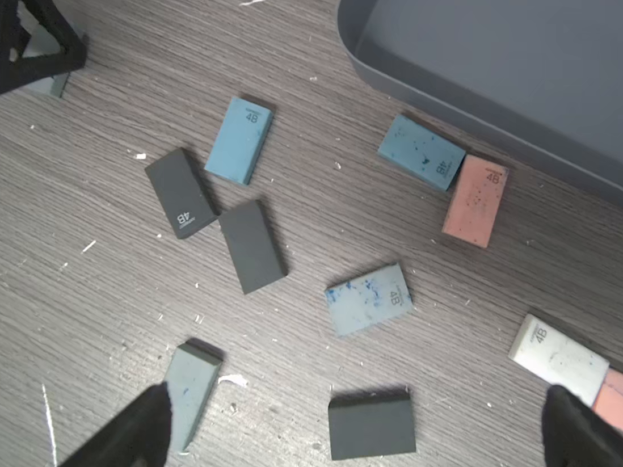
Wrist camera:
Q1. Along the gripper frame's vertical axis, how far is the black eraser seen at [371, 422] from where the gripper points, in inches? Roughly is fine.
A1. Down by 4 inches

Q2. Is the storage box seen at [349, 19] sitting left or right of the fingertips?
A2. Left

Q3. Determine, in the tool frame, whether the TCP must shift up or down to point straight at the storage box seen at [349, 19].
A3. Up

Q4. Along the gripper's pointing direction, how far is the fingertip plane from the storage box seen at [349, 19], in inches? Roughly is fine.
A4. 7 inches

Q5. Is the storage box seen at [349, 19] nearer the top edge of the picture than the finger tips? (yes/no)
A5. Yes

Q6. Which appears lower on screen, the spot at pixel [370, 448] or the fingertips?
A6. The spot at pixel [370, 448]

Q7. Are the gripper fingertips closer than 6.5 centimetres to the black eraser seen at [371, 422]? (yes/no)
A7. No

